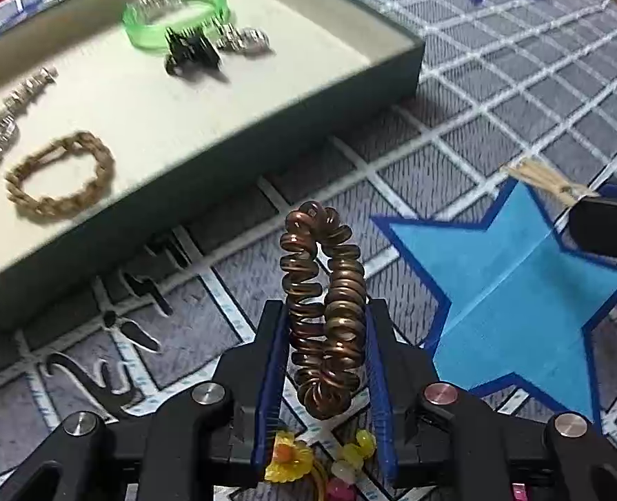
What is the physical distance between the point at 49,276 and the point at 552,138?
263 millimetres

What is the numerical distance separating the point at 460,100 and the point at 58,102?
9.60 inches

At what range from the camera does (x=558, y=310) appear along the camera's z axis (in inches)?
6.33

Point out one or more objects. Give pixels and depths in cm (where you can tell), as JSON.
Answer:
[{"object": "coppery spiral hair tie", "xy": [324, 311]}, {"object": "flower", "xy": [291, 458], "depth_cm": 12.4}, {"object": "gold chain bracelet", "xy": [61, 177]}, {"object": "dark green tray", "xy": [412, 63], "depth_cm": 20.2}, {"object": "silver chain bracelet", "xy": [13, 108]}, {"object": "green bangle", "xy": [178, 12]}]

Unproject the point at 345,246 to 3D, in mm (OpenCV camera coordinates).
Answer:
(12, -1, 135)

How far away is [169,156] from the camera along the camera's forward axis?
0.641ft

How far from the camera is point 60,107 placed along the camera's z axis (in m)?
0.215

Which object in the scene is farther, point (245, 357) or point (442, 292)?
point (442, 292)

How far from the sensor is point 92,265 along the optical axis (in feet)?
0.517

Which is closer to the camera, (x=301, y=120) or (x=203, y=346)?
(x=203, y=346)

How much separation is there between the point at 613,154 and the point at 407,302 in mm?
175

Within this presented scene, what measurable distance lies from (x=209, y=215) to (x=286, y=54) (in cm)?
12.2

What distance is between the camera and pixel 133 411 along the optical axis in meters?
0.140

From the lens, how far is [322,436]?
139mm

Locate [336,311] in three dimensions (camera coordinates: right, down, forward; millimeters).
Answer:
(8, 17, 118)

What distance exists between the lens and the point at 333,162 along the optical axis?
7.79 inches

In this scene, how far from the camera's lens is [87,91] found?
22.1 centimetres

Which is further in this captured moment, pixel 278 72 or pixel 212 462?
pixel 278 72
